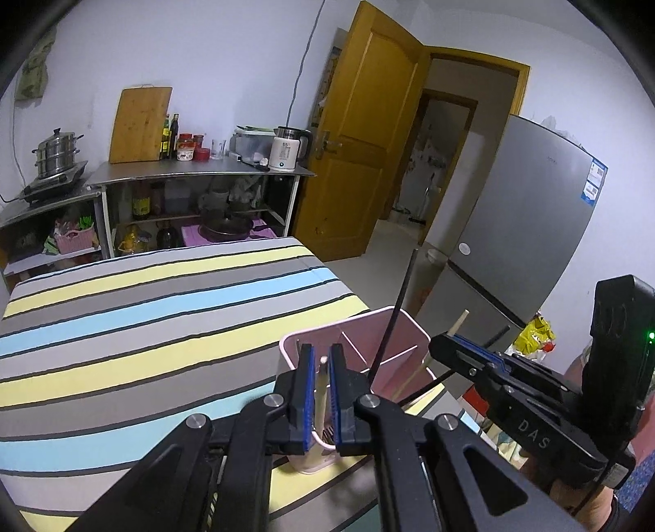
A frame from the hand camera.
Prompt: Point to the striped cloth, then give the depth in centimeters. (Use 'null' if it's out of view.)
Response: (164,311), 35.6 centimetres

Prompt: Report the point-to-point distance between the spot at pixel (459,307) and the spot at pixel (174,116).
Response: Roughly 187.0 centimetres.

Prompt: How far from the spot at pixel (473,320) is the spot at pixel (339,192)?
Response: Roughly 119.2 centimetres.

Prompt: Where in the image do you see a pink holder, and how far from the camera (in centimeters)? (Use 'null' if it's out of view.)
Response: (356,340), 26.3 centimetres

